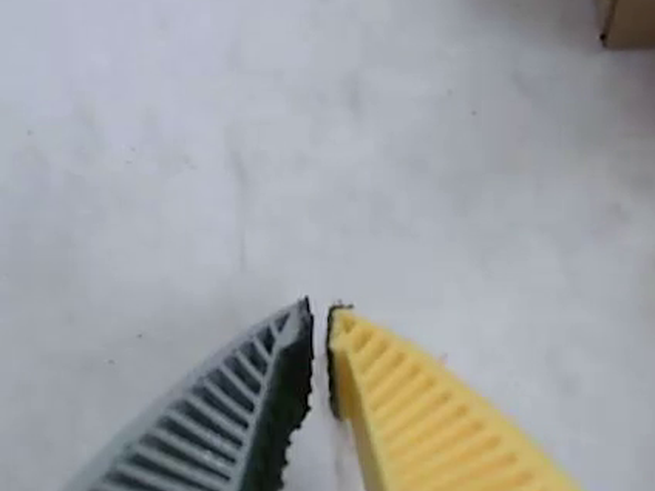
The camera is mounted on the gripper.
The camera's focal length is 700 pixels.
the spot at <393, 179> depth (from camera) (mm) ... 179
the spot at <88, 229> distance from the spot at <414, 462> (mm) ... 130
depth reading for the spot at <394, 158> (mm) ... 181
estimated depth of the spot at <445, 250> (mm) ... 170
depth to the spot at <414, 462> (mm) ... 94
camera range to the spot at <277, 358> (mm) ... 112
